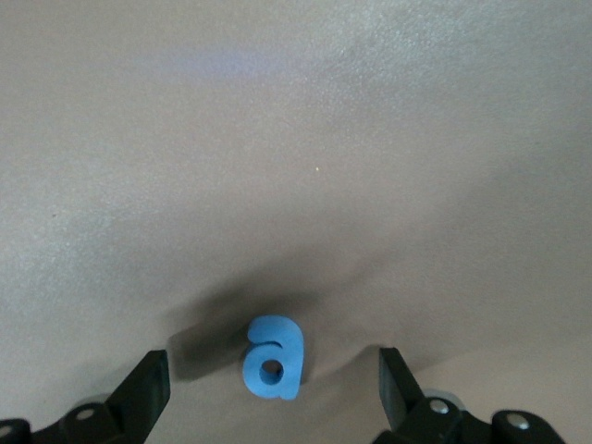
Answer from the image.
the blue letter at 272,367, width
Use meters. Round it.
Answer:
That'd be about 0.02 m.
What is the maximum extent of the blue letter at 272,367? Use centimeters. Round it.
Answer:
It's about 3 cm long.
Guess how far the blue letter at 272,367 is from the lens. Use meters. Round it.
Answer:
Around 0.15 m.
